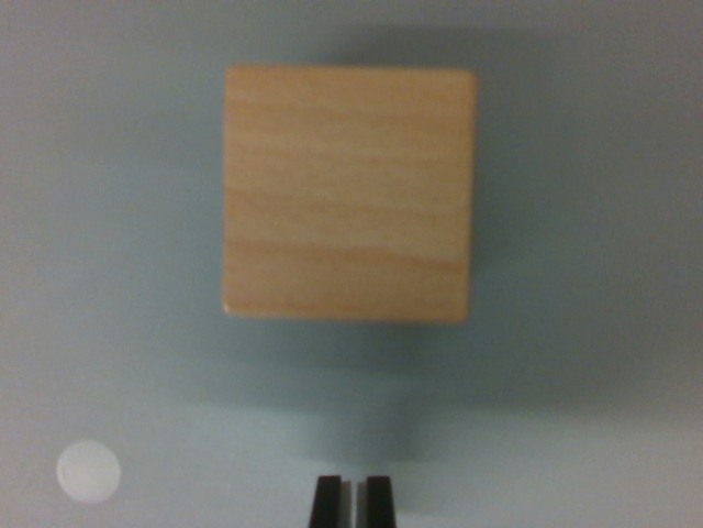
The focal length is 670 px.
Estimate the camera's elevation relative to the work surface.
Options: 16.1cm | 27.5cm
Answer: 16.1cm
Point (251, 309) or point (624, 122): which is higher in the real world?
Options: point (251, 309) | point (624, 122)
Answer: point (251, 309)
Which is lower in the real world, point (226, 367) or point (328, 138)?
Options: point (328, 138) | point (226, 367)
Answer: point (226, 367)
